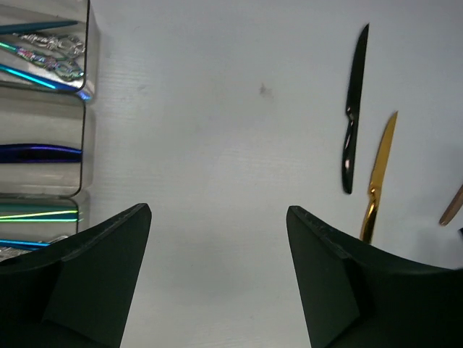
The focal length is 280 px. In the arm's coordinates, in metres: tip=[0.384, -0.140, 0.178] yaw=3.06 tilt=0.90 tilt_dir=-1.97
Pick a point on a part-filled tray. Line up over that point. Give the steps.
Part-filled tray: pixel (85, 137)
Going straight down, the gripper lands at: (169, 189)
Offset right in the image ~ -0.078 m
Offset up in the image ~ 0.051 m
Image right, in the arm's axes = (cos(yaw), sin(yaw)) = (cos(3.06), sin(3.06)) = (-0.997, 0.082)
Image up, in the arm's axes = (-sin(yaw), cos(yaw)) = (-0.082, -0.997)
Move = offset right * image right + offset up * image up = -0.078 * (-0.997, 0.082) + 0.051 * (-0.082, -0.997) = (0.074, -0.057) m
Target = tip + move = (0.384, -0.140) + (0.074, -0.057) = (0.458, -0.197) m
Distance to move = sqrt(0.074**2 + (-0.057)**2) = 0.093 m
Lined up before moving (within 0.02 m)? 0.093 >= 0.02, so no
